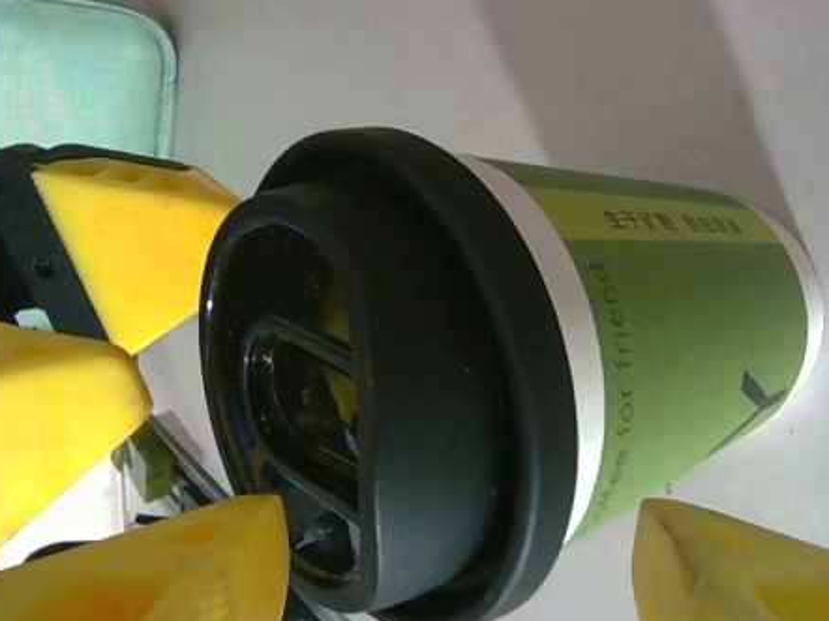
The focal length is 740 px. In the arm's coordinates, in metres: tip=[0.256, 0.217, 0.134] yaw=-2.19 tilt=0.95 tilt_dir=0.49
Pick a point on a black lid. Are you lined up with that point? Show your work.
Black lid: pixel (426, 503)
Going straight down, the gripper lands at: (546, 503)
Gap right in the image ≈ -0.008 m
Gap up in the image ≈ 0.002 m
Image right, in the arm's axes = (cos(yaw), sin(yaw)) = (cos(-2.19), sin(-2.19)) = (-0.580, -0.814)
Image up, in the arm's axes = (-sin(yaw), cos(yaw)) = (0.814, -0.580)
Move = gap right · image right + gap up · image up = -0.008 · (-0.580, -0.814) + 0.002 · (0.814, -0.580) = (0.006, 0.005) m
New position = tip + move = (0.256, 0.217) + (0.006, 0.005) = (0.262, 0.222) m
Distance to move = √(0.006² + 0.005²) = 0.008 m
Lined up (within 0.02 m)? 0.008 < 0.02, so yes
